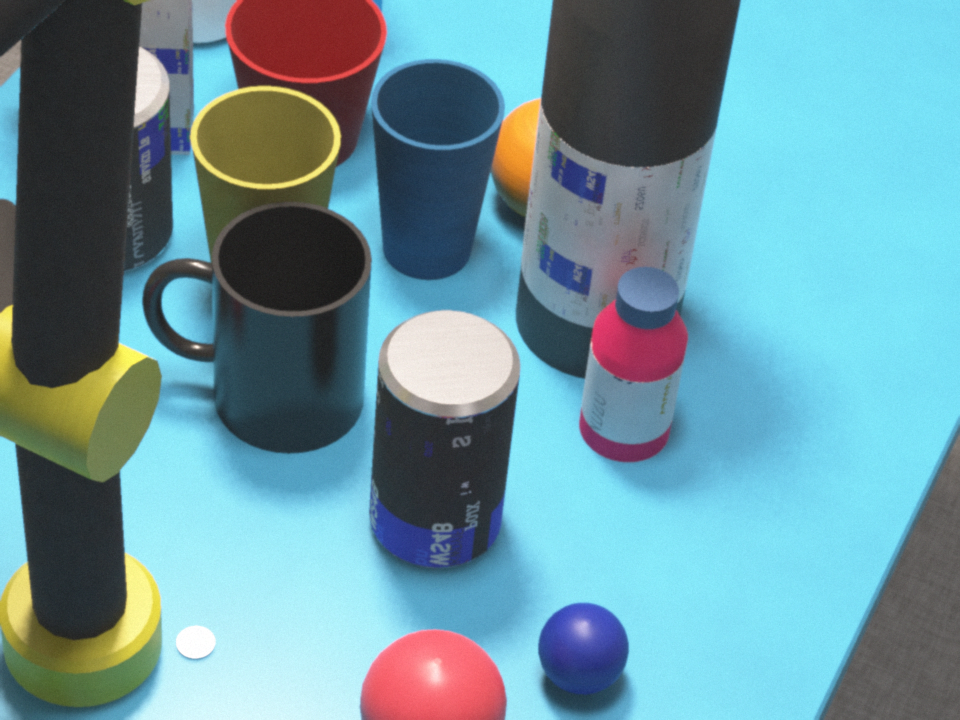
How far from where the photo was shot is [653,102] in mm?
1164

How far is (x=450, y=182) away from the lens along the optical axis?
1285mm

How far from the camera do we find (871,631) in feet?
6.800

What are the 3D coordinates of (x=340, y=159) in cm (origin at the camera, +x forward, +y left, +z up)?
(140.0, 7.9, 11.3)

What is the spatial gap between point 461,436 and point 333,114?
0.934 feet

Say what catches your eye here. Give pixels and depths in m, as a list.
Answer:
- coin (195, 643): 1.177 m
- cup (433, 177): 1.281 m

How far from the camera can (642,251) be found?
1.239m

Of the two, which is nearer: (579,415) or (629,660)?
(629,660)

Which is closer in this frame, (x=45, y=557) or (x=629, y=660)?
(x=45, y=557)

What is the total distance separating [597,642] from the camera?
45.16 inches

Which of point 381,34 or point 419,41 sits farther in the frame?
point 419,41

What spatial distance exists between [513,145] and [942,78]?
30.2cm

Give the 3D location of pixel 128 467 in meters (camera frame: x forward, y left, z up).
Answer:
(1.248, 0.176, -0.054)

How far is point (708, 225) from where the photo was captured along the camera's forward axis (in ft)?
4.571

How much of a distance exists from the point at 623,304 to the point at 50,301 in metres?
0.329

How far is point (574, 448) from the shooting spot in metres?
1.277

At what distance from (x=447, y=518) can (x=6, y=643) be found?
214 mm

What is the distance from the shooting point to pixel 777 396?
51.61 inches
